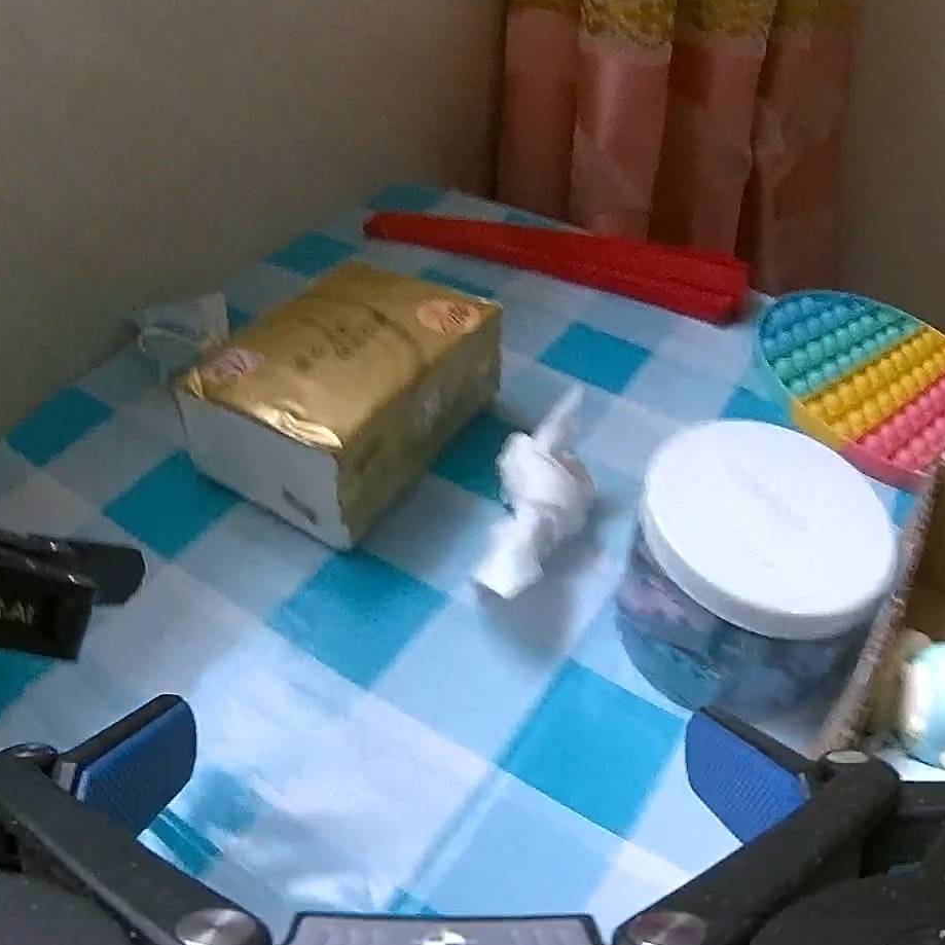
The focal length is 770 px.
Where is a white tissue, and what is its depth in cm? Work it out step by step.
Pixel: (547, 486)
Opposite edges: (500, 484), (592, 504)
Apparent size = √((592 − 500)² + (504 − 484)²) = 94 px
Real size ≈ 4.3 cm
Depth = focal length × real size ÷ apparent size = 770 × 4.3 ÷ 94 = 35.2 cm
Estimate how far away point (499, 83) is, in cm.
68.8
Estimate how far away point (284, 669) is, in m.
0.302
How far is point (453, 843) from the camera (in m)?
0.254
